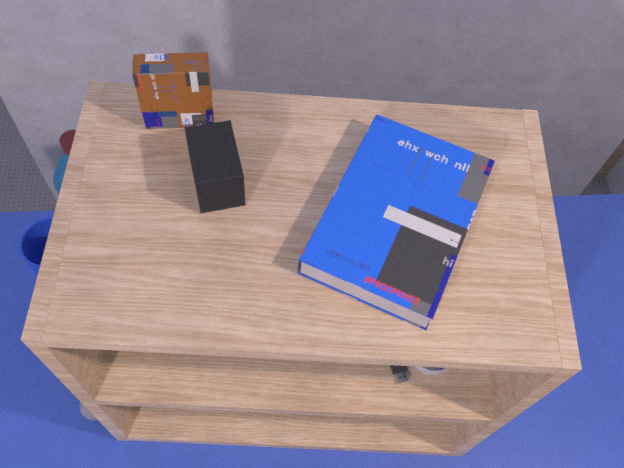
The distance from the camera to the book seen at (397,221) is 61.7 cm.
Seen from the camera, the spot at pixel (357,40) lies at a depth of 126.1 cm.
The direct distance between the book seen at (397,221) and the box seen at (174,89) works out to 25.2 cm.
The spot at pixel (349,366) and the spot at pixel (108,411) are 30.5 cm apart.
Out of the spot at pixel (349,366) and the box seen at (174,89), closest to the camera is the box seen at (174,89).
The distance between the lens and the spot at pixel (623,184) is 187.6 cm.
